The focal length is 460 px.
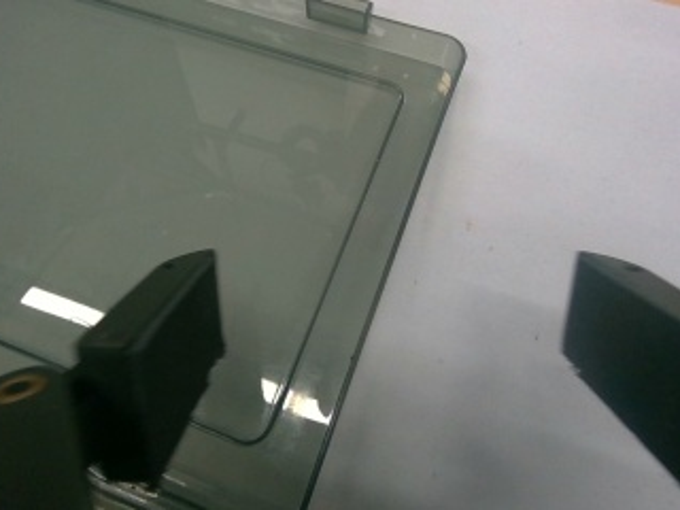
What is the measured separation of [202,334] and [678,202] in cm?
13.2

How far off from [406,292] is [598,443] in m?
0.062

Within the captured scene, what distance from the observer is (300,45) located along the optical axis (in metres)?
0.149

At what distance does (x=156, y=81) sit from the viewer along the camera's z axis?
150mm

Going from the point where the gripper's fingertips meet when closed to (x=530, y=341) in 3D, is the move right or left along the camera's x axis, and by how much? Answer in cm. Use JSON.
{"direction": "right", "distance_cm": 4.0}

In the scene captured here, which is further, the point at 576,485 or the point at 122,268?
the point at 122,268

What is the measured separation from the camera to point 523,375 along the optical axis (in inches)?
4.79

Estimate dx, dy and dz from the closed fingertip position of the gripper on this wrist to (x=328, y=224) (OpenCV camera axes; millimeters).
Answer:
(-15, -15, 23)

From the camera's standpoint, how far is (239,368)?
0.418ft

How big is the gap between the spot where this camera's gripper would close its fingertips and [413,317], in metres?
0.021

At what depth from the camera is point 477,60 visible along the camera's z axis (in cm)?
14.3

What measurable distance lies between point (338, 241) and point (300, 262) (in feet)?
0.041

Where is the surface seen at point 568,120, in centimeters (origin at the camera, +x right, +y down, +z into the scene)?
(6.9, -4.0, 13.6)

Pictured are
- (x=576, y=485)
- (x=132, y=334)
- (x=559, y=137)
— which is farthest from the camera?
(x=559, y=137)

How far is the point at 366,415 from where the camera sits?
12.2 centimetres

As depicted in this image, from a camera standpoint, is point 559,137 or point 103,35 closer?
point 559,137

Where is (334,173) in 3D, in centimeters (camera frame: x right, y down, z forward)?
(-0.2, -2.4, 13.9)

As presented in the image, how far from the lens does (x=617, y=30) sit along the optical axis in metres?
0.142

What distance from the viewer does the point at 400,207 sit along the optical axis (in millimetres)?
135

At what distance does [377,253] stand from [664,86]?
0.101 m

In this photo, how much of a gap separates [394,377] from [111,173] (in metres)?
0.105

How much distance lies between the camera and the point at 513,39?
144 millimetres

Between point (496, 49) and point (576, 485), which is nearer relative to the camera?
point (576, 485)

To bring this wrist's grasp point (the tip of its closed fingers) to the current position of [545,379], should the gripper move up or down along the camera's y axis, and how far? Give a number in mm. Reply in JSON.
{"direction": "down", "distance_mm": 27}

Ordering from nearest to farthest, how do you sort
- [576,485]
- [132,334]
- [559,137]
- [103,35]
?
[132,334] → [576,485] → [559,137] → [103,35]

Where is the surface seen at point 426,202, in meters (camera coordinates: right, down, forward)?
(0.025, -0.015, 0.134)

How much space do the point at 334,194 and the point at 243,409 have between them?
0.065m
